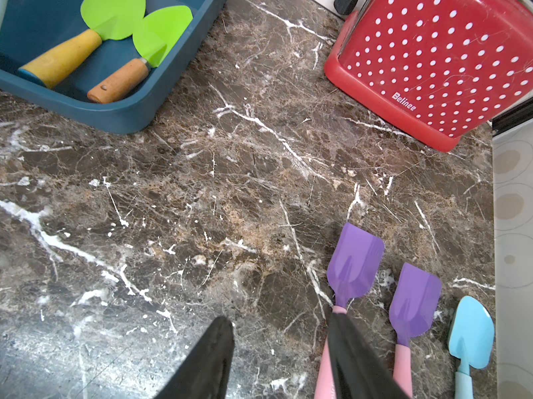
(1) After a quarter turn clockwise, is the purple shovel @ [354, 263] below or above the red polka-dot toaster?
Solution: Above
(2) To drag the purple shovel away from the red polka-dot toaster, should I pull it leftward in the picture?
Solution: Yes
